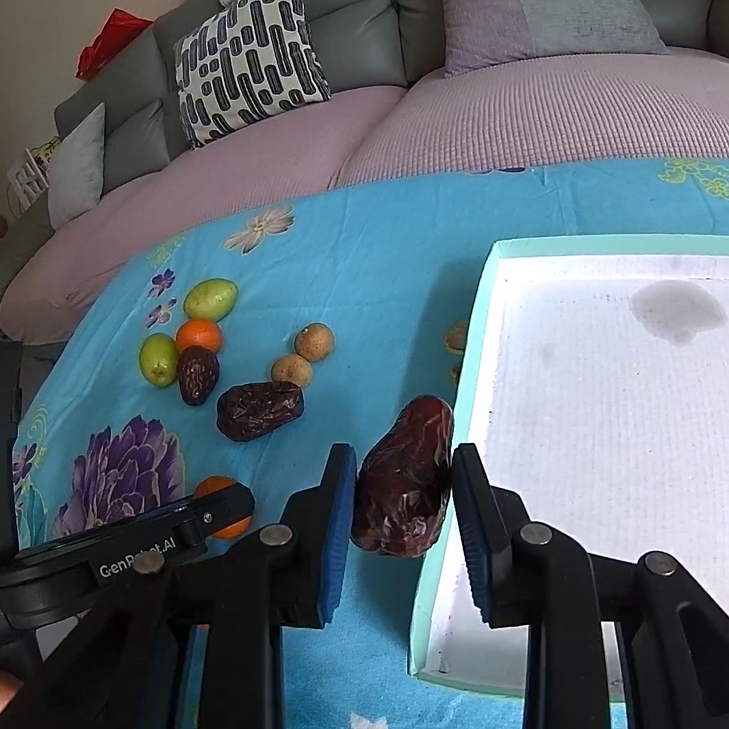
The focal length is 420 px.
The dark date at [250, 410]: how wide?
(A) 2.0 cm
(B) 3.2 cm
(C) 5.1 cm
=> (B) 3.2 cm
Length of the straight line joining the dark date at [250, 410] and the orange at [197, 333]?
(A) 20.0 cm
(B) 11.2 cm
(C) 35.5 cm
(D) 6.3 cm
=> (B) 11.2 cm
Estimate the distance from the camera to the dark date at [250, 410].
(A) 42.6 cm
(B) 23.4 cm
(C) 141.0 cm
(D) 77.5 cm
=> (B) 23.4 cm
